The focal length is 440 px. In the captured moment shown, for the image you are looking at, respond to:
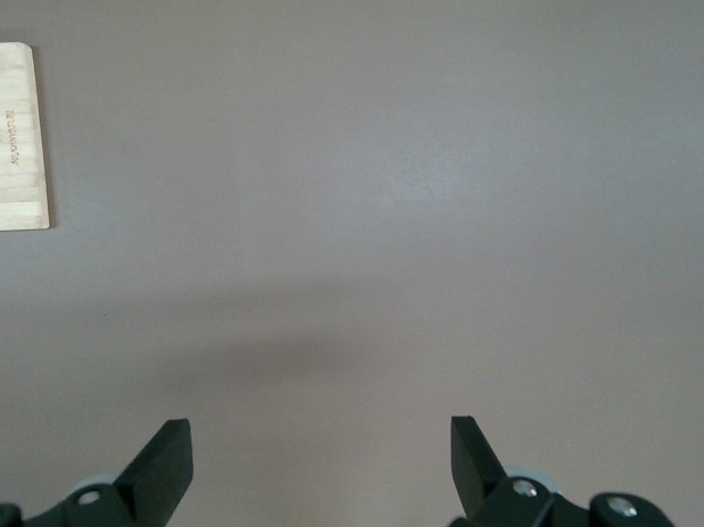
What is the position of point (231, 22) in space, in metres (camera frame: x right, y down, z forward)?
(-0.158, -0.316, 0.572)

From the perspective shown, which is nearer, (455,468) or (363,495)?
(455,468)

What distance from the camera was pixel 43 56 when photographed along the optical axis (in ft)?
1.890

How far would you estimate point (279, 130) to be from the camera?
58.4 centimetres

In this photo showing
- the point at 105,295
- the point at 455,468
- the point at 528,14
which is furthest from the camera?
the point at 105,295

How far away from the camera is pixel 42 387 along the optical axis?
61.7 cm

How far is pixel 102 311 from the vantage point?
1.991 ft

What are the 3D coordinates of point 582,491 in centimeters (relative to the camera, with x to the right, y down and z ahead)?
(33.0, 32.6, 62.4)

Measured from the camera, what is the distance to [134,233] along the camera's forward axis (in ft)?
1.959

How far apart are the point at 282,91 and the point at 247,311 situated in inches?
11.80

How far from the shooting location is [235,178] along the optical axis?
0.590 m

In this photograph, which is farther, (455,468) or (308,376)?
(308,376)

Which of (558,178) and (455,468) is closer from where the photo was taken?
(455,468)

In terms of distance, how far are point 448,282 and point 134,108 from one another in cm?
48.2

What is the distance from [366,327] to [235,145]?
0.302 m

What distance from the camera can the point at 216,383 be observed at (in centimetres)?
61.5

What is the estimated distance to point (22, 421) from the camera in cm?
62.1

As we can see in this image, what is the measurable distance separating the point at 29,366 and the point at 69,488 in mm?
188

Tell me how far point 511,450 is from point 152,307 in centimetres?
54.1

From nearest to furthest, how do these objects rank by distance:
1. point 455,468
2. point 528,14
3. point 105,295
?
point 455,468
point 528,14
point 105,295

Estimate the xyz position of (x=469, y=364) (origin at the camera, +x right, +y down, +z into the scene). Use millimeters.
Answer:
(162, 140, 609)

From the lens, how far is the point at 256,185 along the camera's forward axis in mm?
590

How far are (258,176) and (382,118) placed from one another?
18.2 centimetres
